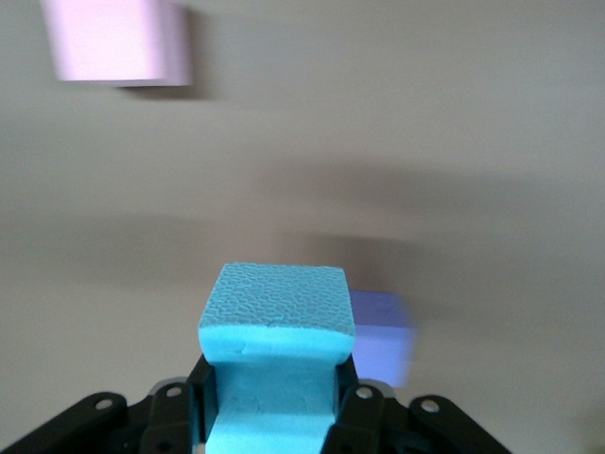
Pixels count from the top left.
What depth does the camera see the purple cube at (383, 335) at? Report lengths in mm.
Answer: 296 millimeters
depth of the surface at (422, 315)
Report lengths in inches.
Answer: 14.2 inches
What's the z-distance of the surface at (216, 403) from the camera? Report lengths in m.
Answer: 0.141 meters
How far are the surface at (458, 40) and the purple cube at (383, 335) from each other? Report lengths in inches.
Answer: 9.4 inches
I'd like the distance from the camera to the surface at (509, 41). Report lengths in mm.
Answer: 280 millimeters
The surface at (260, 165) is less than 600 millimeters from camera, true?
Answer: Yes
